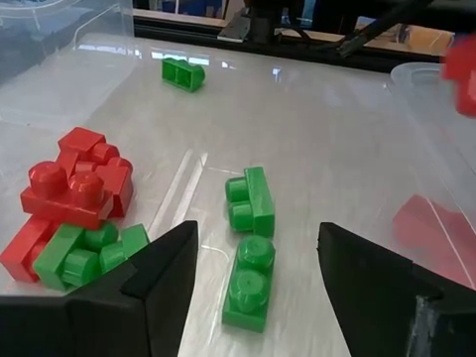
**Question:** In this image, is the two-stud green block at (184,74) narrower than 20mm?
**Answer:** No.

**Question:** how long is the thing, the two-stud green block at (184,74)
Give it in mm.
**Answer:** 67mm.

**Question:** Tell me the distance from the viewpoint to the two-stud green block at (184,74). Give it in mm.
**Answer:** 485mm.

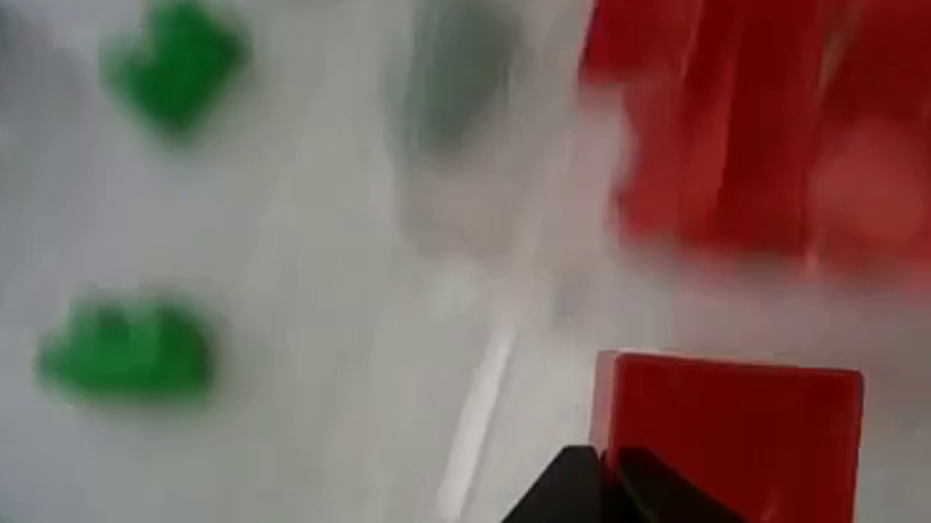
**Question:** how long is the thing, the green block at (173,71)
Give it in mm.
**Answer:** 56mm.

**Question:** Tell me the distance from the viewpoint to the green block at (173,71). Give it in mm.
**Answer:** 365mm.

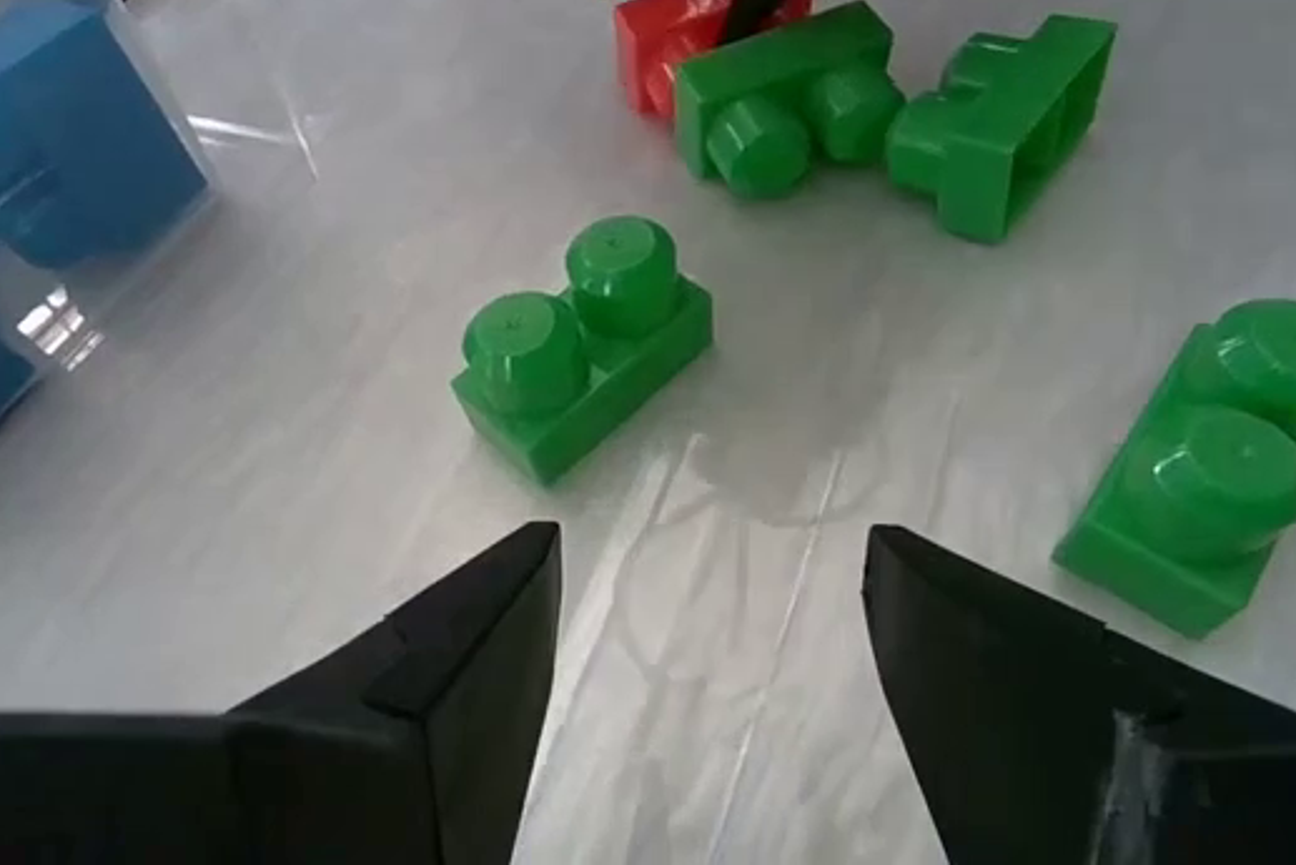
**Question:** how long is the thing, the green two-stud block at (983,139)
Give it in mm.
**Answer:** 68mm.

**Question:** Tell me the distance from the viewpoint to the red block at (670,21). Give it in mm.
**Answer:** 255mm.

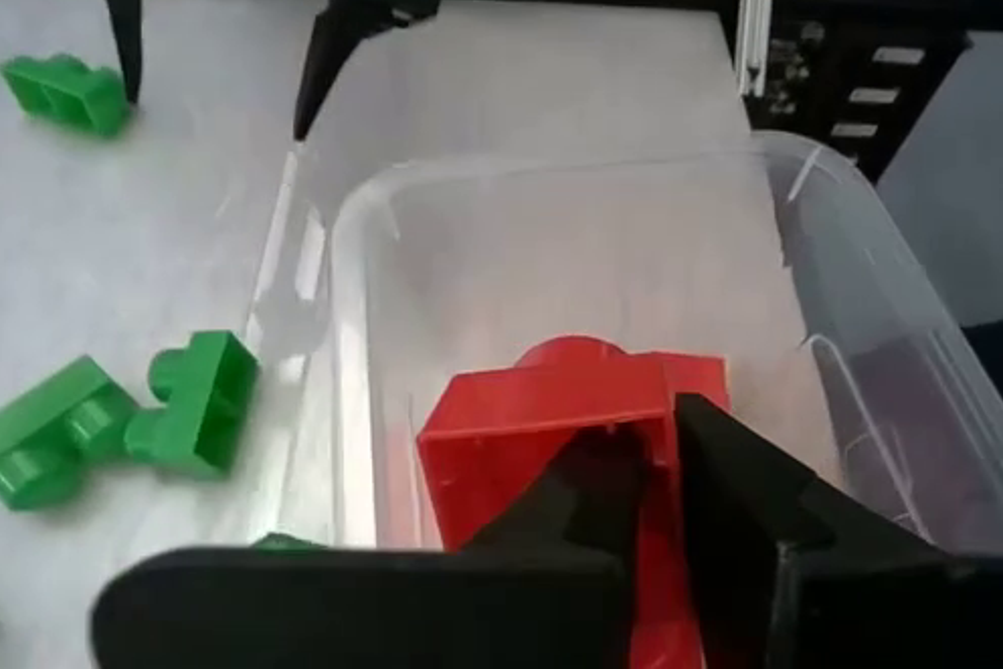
**Question:** Tell me the distance from the viewpoint to the red block at (617,397). Give it in mm.
**Answer:** 94mm.

